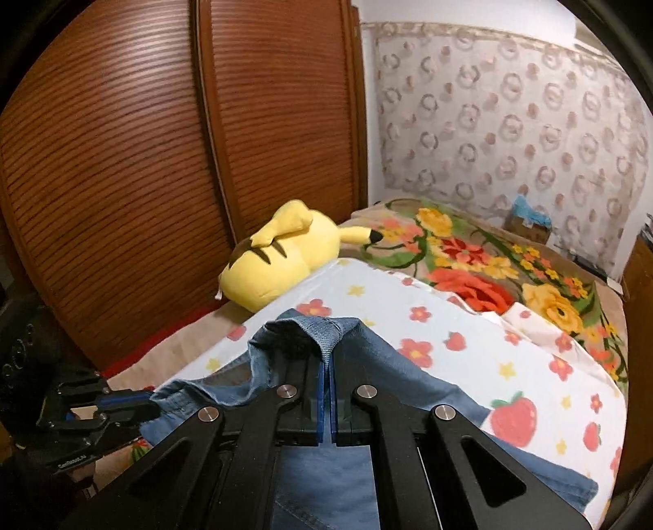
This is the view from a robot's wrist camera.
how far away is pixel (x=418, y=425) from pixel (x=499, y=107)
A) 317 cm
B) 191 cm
B) 191 cm
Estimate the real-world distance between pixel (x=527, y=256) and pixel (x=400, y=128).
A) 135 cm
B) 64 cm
A) 135 cm
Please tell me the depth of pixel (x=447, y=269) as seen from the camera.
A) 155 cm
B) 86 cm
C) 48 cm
B) 86 cm
